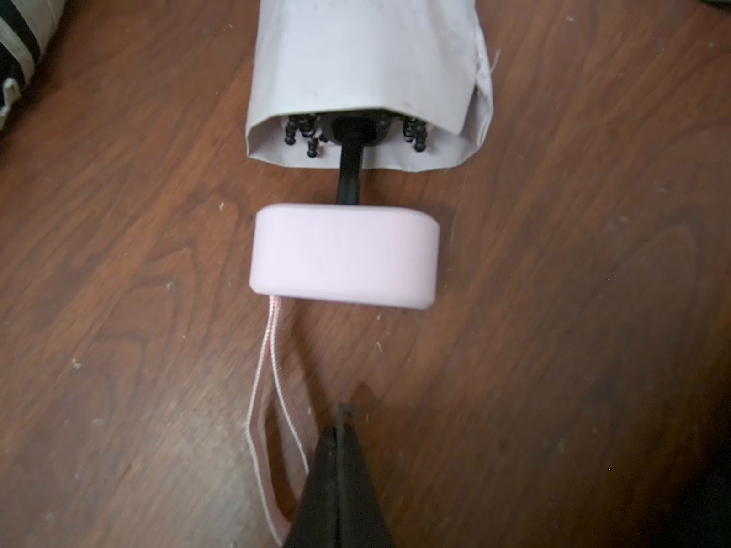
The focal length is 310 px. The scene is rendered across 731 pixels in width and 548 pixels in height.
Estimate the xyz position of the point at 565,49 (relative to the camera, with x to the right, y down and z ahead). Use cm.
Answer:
(7.2, -7.5, 11.5)

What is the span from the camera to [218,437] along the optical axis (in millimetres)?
98

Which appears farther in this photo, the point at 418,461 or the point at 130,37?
the point at 130,37

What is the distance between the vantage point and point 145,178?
11.3 cm

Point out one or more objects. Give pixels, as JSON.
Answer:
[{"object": "sleeve", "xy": [367, 71]}]

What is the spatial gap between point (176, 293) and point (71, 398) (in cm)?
5.0

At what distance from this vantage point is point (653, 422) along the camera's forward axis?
0.096 meters

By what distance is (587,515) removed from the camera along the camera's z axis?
92 mm

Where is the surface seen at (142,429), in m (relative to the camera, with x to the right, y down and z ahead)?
(-0.076, 0.049, 0.099)

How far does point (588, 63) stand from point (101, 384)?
0.202 meters

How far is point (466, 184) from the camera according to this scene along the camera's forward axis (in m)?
0.108

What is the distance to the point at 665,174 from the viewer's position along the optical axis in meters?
0.108

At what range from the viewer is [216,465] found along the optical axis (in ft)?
0.317

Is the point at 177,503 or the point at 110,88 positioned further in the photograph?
the point at 110,88

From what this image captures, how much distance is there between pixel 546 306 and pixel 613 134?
0.061 m

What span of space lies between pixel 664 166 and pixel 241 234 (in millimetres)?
145

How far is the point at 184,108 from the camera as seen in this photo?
0.385 ft
